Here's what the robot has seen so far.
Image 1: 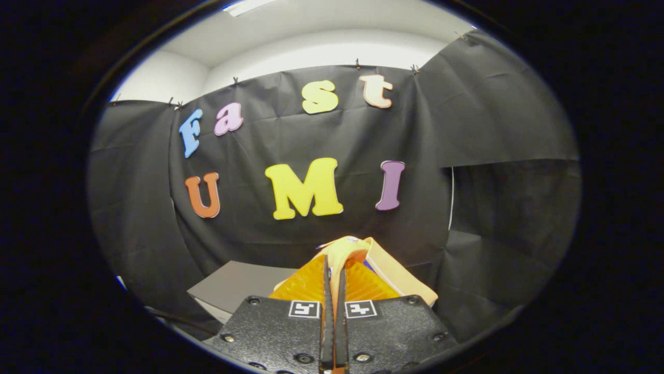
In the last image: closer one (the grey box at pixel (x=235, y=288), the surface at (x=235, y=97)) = The grey box at pixel (x=235, y=288).
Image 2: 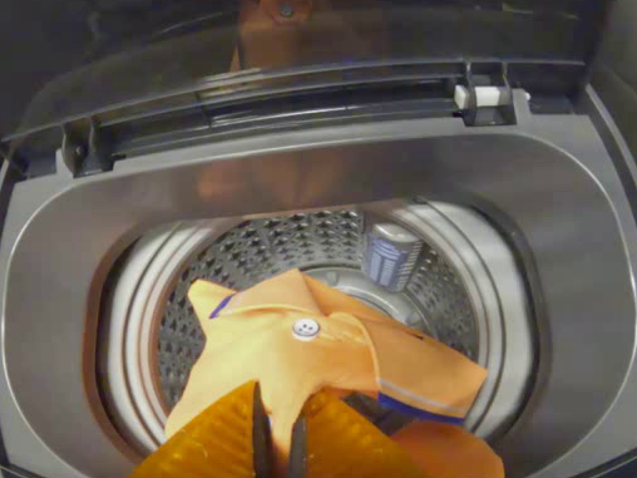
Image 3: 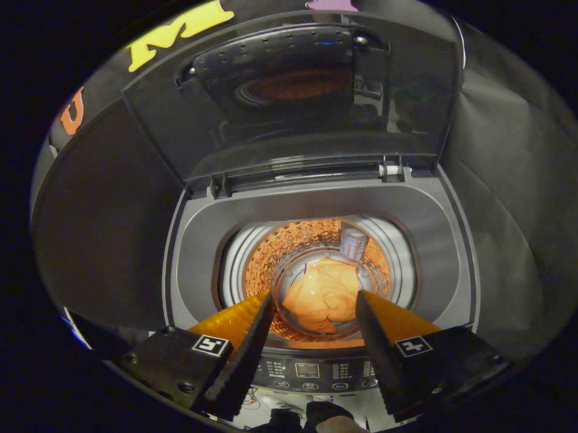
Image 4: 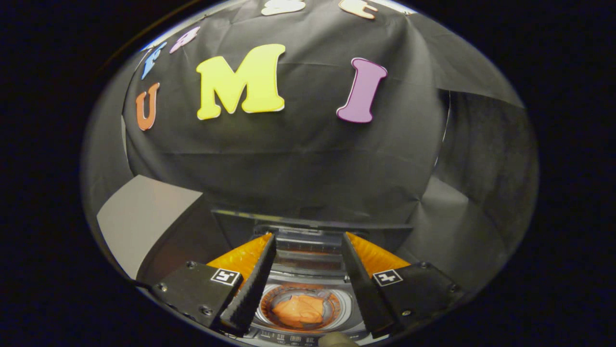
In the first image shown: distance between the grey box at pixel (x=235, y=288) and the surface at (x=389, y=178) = 29 inches.
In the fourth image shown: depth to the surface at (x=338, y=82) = 16 inches.
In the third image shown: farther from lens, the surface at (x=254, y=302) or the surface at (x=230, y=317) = The surface at (x=254, y=302).
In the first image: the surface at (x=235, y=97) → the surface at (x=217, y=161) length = 15 inches.
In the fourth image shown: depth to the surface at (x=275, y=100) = 17 inches.
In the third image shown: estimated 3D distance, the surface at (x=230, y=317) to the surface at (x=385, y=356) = 4 inches.
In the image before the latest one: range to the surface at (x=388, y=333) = 3 inches.
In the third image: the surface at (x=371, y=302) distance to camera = 4 inches.
